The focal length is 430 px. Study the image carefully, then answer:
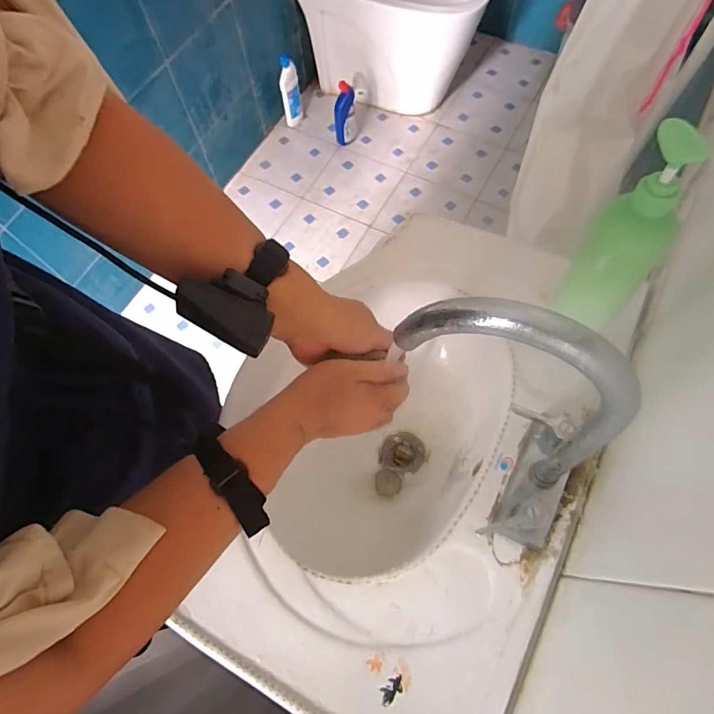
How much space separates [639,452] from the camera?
1.484ft

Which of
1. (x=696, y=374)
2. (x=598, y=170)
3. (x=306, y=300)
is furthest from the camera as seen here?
(x=598, y=170)

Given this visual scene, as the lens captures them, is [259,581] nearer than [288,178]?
Yes

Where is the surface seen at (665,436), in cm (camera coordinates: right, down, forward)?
(32.6, 8.8, 44.6)

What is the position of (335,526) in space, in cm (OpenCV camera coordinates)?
(-3.3, 25.9, 61.5)

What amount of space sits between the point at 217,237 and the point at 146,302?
1.443 metres

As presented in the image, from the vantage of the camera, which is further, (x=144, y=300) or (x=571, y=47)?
(x=144, y=300)

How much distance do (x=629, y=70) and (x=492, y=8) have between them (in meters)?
1.952

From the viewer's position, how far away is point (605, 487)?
45.0 cm

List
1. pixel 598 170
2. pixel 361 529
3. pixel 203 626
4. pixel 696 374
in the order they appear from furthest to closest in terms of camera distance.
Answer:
pixel 598 170 → pixel 361 529 → pixel 696 374 → pixel 203 626

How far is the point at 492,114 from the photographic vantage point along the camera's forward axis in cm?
206.0

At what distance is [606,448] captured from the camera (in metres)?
0.471

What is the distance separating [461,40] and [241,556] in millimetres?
1954

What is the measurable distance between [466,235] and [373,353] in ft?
1.099

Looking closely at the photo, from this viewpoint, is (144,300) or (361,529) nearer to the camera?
(361,529)

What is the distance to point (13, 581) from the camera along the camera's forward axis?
209mm

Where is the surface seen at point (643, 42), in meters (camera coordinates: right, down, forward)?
(0.424, -0.458, 0.687)

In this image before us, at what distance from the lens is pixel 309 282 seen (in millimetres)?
361

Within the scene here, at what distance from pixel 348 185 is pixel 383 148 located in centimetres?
26.4

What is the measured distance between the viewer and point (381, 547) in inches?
22.63

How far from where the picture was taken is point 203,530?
290mm

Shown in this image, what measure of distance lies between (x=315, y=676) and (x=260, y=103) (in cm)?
198.8

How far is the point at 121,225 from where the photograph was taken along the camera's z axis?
0.302 metres
